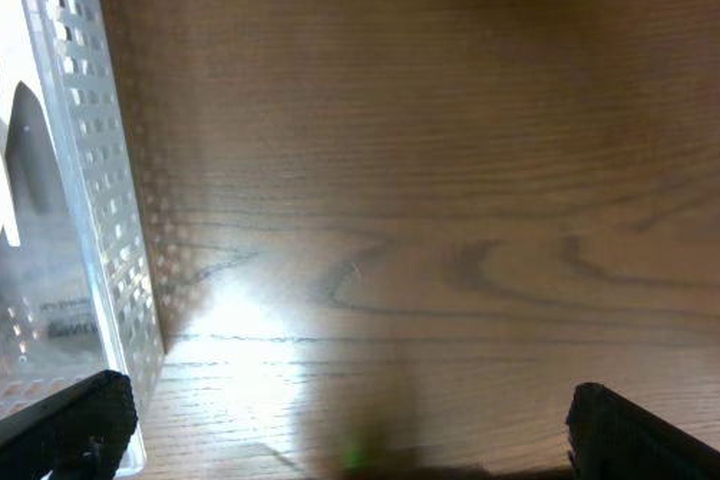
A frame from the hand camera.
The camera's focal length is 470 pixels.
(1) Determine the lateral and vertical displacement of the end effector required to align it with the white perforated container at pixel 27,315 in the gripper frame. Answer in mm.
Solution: 204 millimeters to the left, then 93 millimeters down.
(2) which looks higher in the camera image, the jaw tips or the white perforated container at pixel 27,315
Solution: The white perforated container at pixel 27,315.
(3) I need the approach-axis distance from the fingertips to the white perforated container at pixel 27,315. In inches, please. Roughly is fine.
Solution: 7 inches.
